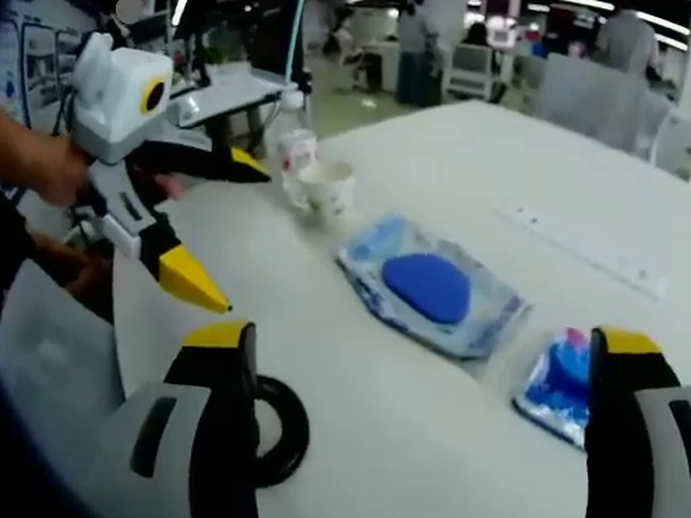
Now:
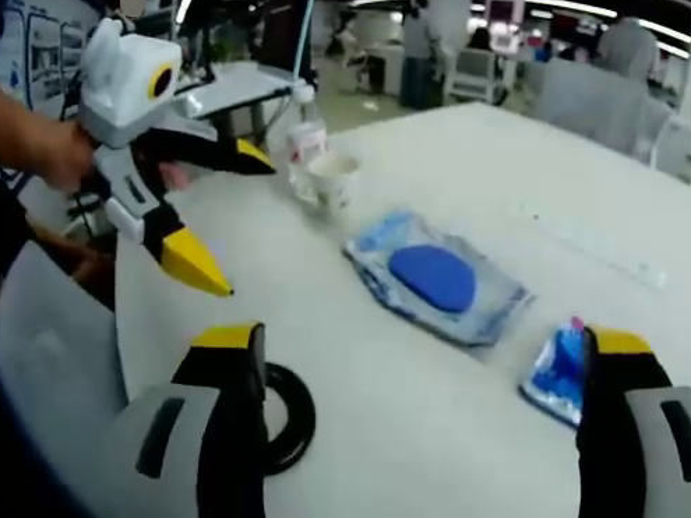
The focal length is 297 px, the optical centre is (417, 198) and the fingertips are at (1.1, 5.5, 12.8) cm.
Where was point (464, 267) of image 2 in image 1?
[459, 275]
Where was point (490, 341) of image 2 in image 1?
[483, 354]
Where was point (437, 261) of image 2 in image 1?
[432, 270]
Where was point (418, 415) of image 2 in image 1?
[410, 429]
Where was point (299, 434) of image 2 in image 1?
[293, 449]
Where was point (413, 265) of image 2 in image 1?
[407, 275]
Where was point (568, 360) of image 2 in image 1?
[563, 373]
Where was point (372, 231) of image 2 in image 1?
[365, 238]
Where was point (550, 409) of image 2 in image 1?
[544, 423]
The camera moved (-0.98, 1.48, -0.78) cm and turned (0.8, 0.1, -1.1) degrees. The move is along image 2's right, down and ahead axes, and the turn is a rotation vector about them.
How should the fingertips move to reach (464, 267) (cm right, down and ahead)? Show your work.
In image 1: (459, 275)
Lens distortion: too large to triangulate
Depth by eye ≈ 33.1 cm
Right of the camera = (x - centre x) · depth / focal length = (464 - 417) · 33.1 / 297 = 5.2 cm
Down from the camera = (y - centre y) · depth / focal length = (267 - 198) · 33.1 / 297 = 7.7 cm
From the fingertips = (right, down, depth) - fingertips = (5.2, 7.7, 33.1) - (1.1, 5.5, 12.8) = (4.1, 2.2, 20.3) cm
Between the fingers? no
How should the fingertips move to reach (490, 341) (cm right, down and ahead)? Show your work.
In image 1: (483, 354)
Lens distortion: too large to triangulate
Depth by eye ≈ 23.4 cm
Right of the camera ≈ 6.4 cm
Down from the camera ≈ 12.5 cm
From the fingertips = (right, down, depth) - fingertips = (6.4, 12.5, 23.4) - (1.1, 5.5, 12.8) = (5.3, 7.0, 10.6) cm
Between the fingers? no
